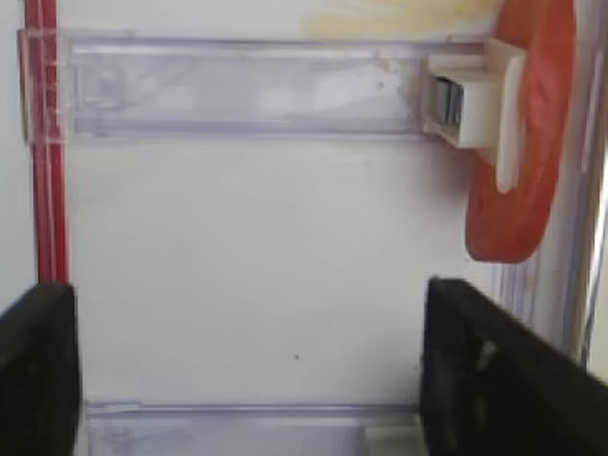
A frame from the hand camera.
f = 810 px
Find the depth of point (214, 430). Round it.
approximately 13 in
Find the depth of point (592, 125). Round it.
approximately 11 in
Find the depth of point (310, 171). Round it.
approximately 11 in
